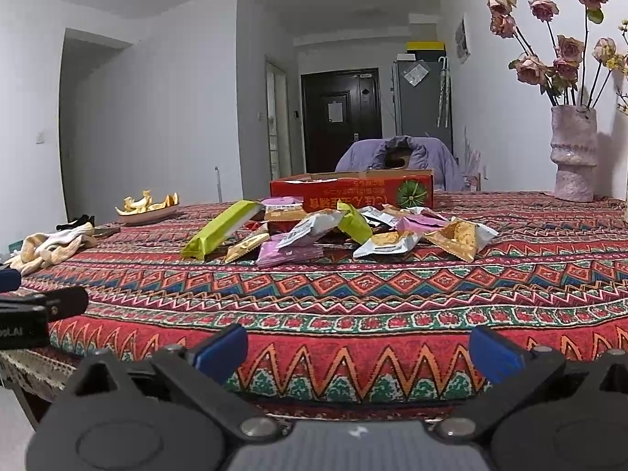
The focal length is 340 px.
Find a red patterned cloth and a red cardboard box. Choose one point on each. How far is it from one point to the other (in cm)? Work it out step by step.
Red patterned cloth: at (339, 328), depth ≈ 22.2 cm
Red cardboard box: at (403, 188), depth ≈ 61.5 cm
Offset in the image plane ≈ 18.6 cm
Depth offset = 61.5 - 22.2 = 39.3 cm
Distance = √(offset in the image plane² + depth offset²) = √(18.6² + 39.3²) = 43.5 cm
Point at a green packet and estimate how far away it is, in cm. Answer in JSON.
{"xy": [217, 229], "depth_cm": 43.2}
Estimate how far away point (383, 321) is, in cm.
22.9
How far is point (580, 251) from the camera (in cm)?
35.4
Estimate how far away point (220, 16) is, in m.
2.535
